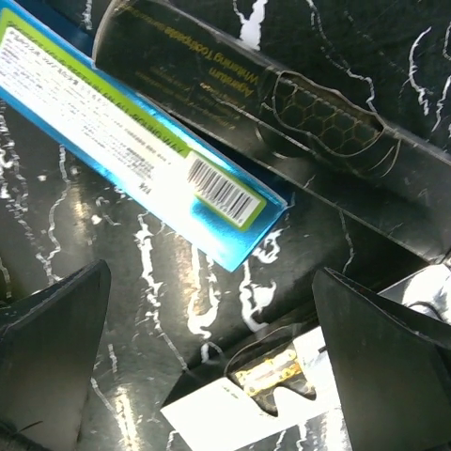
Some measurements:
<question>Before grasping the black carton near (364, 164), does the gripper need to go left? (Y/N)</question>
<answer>N</answer>
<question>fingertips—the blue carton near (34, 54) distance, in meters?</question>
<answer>About 0.149 metres from the blue carton near (34, 54).</answer>
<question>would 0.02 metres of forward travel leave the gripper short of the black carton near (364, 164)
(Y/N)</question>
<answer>Y</answer>
